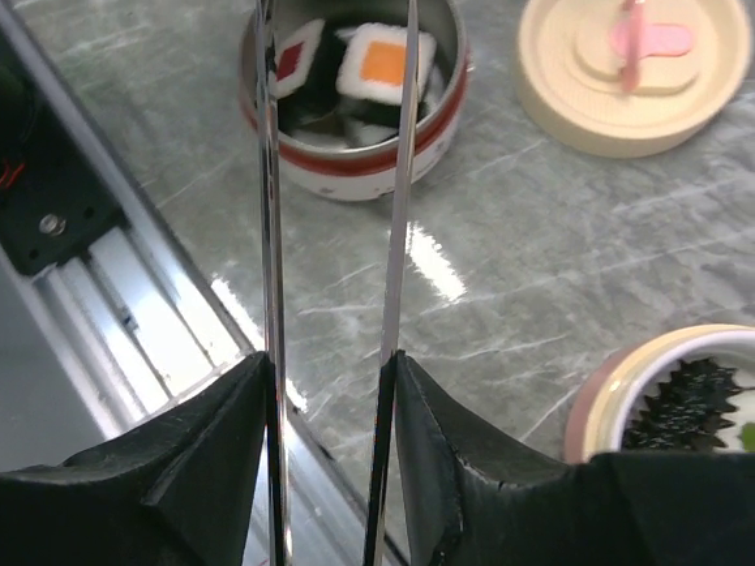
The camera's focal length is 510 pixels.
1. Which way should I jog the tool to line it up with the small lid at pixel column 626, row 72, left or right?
Right
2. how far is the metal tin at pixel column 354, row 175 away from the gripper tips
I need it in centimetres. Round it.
Approx. 13 cm
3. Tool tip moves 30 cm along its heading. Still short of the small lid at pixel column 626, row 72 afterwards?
No
